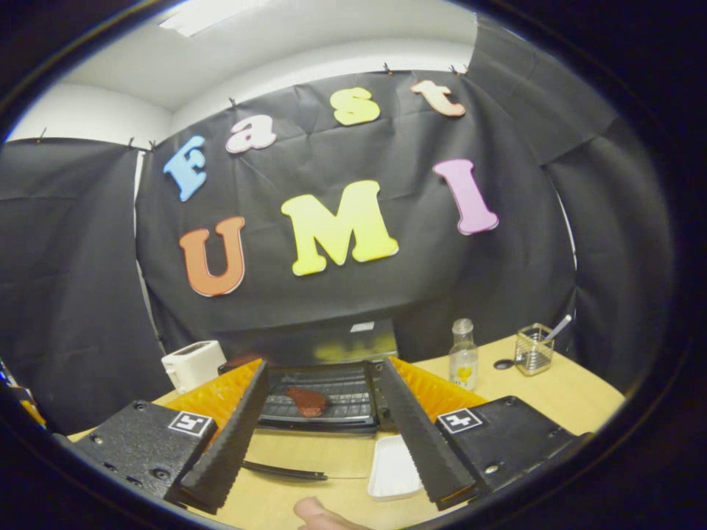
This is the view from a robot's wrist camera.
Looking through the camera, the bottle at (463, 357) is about 40 cm away.
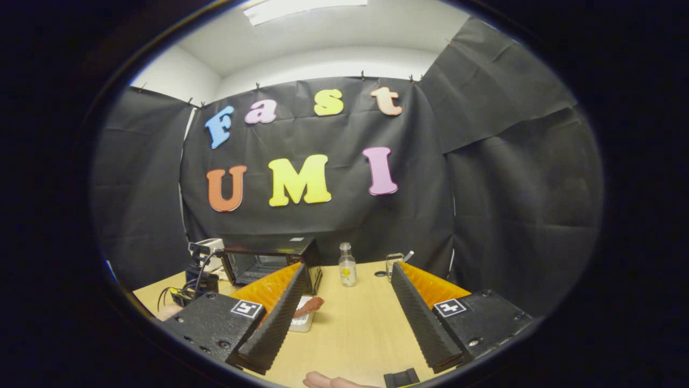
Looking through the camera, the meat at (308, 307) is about 37 cm away.
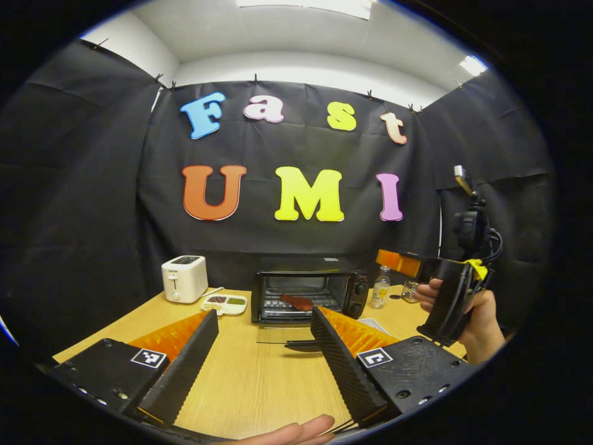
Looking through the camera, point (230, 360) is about 31 cm away.
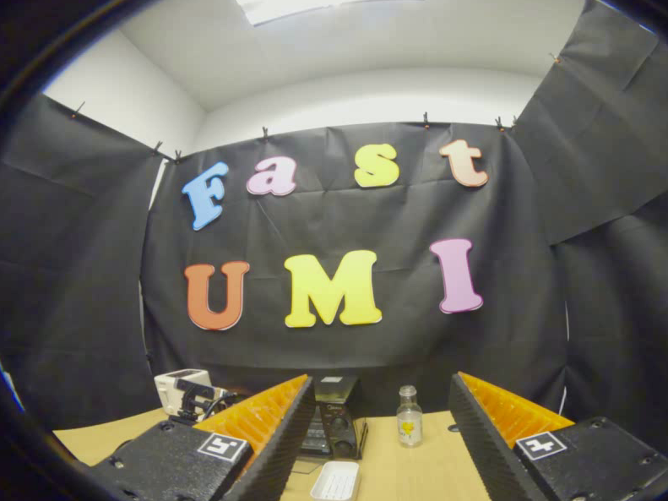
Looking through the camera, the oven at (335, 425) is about 46 cm away.
